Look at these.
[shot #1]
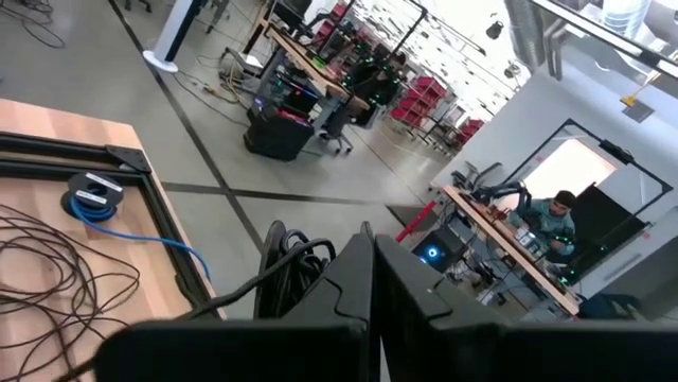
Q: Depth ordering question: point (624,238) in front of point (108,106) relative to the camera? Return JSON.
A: {"estimate": false}
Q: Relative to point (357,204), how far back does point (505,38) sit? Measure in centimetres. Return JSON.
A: {"estimate_cm": 133}
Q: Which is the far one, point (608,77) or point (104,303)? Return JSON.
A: {"estimate": "point (608,77)"}
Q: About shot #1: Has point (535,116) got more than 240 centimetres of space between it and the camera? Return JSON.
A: {"estimate": true}
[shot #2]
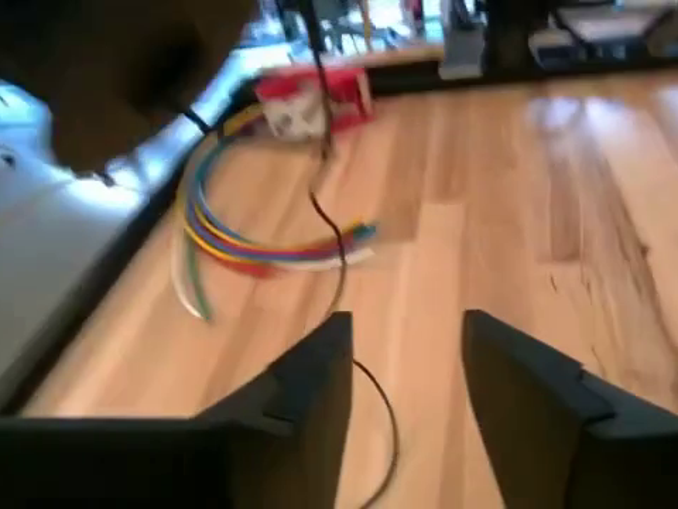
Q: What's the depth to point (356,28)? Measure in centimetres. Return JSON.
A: {"estimate_cm": 274}
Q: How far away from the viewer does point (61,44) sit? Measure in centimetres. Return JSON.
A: {"estimate_cm": 9}
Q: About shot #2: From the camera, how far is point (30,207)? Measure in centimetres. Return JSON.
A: {"estimate_cm": 243}
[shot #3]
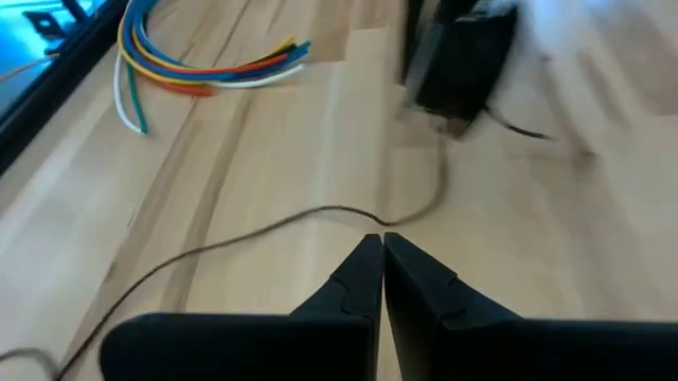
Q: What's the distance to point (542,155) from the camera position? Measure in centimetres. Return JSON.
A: {"estimate_cm": 22}
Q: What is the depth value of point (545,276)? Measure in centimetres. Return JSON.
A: {"estimate_cm": 18}
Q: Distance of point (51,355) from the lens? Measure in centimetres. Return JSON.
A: {"estimate_cm": 19}
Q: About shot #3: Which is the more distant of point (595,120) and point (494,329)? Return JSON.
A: {"estimate": "point (595,120)"}
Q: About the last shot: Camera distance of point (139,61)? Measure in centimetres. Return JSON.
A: {"estimate_cm": 33}
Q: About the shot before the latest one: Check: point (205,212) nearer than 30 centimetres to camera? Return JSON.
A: {"estimate": false}
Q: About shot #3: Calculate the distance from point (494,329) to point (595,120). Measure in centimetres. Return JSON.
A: {"estimate_cm": 26}
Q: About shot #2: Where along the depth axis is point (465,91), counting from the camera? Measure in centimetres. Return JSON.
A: {"estimate_cm": 56}
